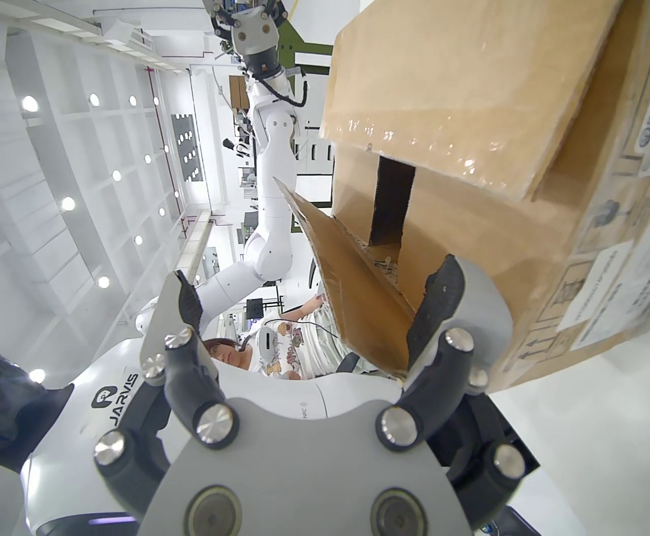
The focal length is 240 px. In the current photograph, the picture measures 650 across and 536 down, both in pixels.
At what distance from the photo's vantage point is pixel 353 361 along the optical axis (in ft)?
2.637

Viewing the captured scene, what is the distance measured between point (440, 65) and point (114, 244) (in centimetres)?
624.6

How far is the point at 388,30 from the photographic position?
0.168 m

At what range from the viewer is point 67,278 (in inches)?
157.69

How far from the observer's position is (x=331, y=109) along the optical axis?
0.945ft

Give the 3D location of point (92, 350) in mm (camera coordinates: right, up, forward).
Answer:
(-4012, -1691, 4217)

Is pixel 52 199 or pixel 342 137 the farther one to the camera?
pixel 52 199

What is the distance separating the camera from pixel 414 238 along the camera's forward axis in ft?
0.624

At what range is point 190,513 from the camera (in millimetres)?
41

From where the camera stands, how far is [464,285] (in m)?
0.084

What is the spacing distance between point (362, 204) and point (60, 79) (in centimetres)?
634.0

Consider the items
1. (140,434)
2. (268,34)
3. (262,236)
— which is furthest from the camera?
(262,236)

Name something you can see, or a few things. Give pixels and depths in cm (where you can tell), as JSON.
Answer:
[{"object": "white label", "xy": [604, 290]}, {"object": "box", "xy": [457, 101], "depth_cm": 11.2}]

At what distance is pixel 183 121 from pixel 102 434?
7789mm

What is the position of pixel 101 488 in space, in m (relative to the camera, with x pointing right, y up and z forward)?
(-0.247, -0.269, 0.250)

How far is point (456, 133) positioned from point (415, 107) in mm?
44

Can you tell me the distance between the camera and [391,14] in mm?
162

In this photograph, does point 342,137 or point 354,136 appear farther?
point 342,137
